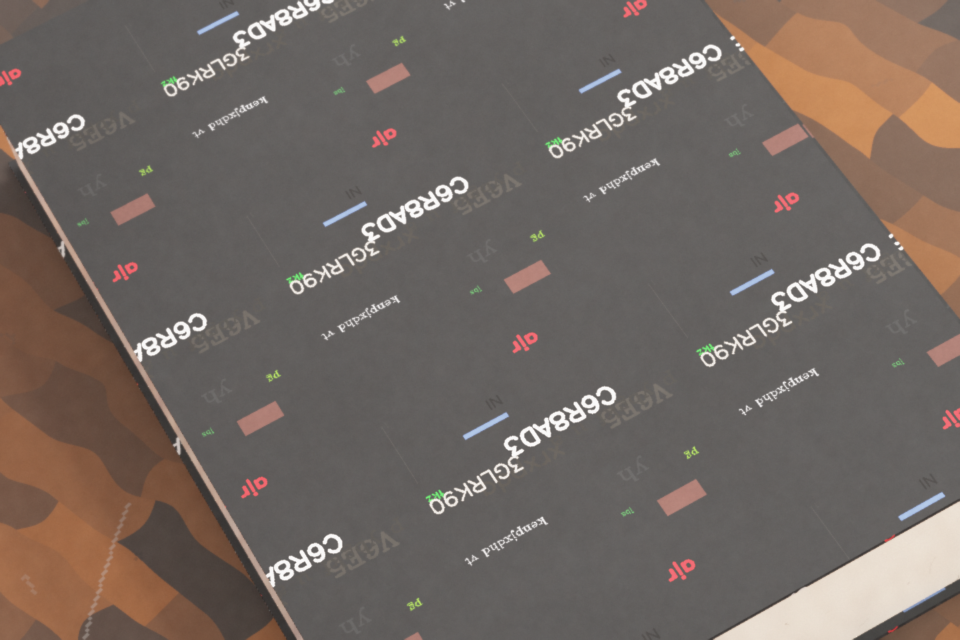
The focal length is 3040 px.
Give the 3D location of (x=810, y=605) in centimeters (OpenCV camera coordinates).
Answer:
(5.4, 4.7, 49.9)

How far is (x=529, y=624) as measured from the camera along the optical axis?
49.0cm

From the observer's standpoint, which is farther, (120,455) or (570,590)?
(120,455)

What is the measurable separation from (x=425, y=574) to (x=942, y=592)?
91 mm

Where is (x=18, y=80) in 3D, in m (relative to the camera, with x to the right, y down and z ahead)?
(-0.086, -0.045, 0.566)

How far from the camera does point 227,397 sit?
20.53 inches

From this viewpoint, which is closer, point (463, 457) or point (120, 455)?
point (463, 457)

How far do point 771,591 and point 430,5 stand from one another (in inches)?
5.45

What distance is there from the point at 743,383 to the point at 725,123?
5.4cm

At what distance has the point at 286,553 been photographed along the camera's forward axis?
50.3 centimetres

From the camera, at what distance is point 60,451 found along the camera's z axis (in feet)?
1.83

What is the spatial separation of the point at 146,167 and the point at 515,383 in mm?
85

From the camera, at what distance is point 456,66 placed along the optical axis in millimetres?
554

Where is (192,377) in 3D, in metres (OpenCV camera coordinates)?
(-0.050, 0.010, 0.525)

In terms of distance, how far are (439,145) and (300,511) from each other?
77 mm

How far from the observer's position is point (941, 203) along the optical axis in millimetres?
564

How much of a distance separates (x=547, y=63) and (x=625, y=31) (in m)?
0.02

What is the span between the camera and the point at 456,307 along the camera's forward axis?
0.53m

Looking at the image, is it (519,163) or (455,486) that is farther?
(519,163)

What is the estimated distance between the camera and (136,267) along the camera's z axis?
53.9 centimetres

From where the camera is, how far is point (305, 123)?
1.810ft
